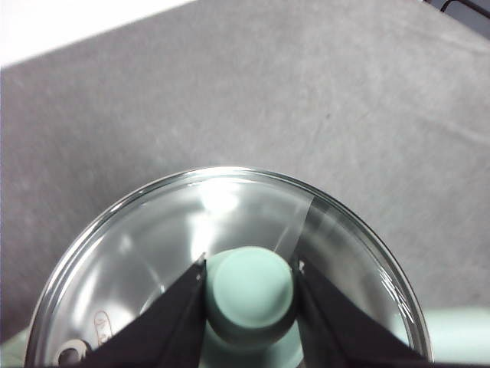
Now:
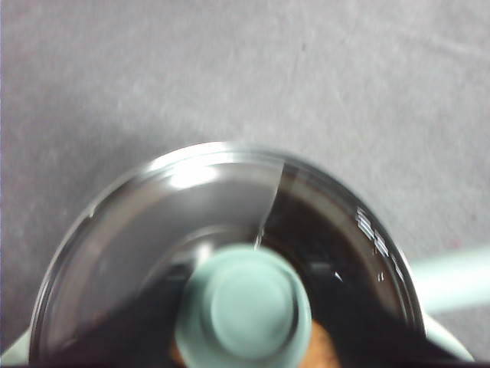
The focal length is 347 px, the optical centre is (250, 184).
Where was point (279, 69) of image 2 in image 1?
[303, 131]
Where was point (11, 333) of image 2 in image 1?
[14, 330]
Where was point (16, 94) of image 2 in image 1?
[70, 119]
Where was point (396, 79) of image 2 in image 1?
[411, 155]
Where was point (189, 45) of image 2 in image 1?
[226, 101]
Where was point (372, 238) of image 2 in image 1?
moved
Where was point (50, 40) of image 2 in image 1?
[109, 80]
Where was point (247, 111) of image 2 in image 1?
[269, 163]
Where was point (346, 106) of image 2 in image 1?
[361, 172]
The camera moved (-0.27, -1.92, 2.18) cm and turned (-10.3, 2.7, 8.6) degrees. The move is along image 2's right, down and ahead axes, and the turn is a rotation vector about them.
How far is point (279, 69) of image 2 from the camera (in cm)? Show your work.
Match in image 1: (303, 131)
Lens distortion: small
With the camera's turn undone = (303, 131) rotated by (10.3, -2.7, -8.6) degrees = (275, 59)
Parallax in y = 59 - 69 = -10 px
Pixels from centre = 59 - 184 = -125 px
Depth = (focal length × move down - pixels from centre × move ahead) / parallax = (347 × (-1.92) - (-125) × 2.18) / (-10) = (-666.24 - (-272.5)) / (-10) = -393.74 / (-10) = 39.4 cm
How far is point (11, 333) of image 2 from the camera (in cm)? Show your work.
Match in image 1: (14, 330)
Lens distortion: small
With the camera's turn undone = (14, 330) rotated by (10.3, -2.7, -8.6) degrees = (25, 297)
Parallax in y = 297 - 333 = -36 px
Pixels from centre = 297 - 184 = 113 px
Depth = (focal length × move down - pixels from centre × move ahead) / parallax = (347 × (-1.92) - 113 × 2.18) / (-36) = (-666.24 - 246.34) / (-36) = -912.58 / (-36) = 25.3 cm
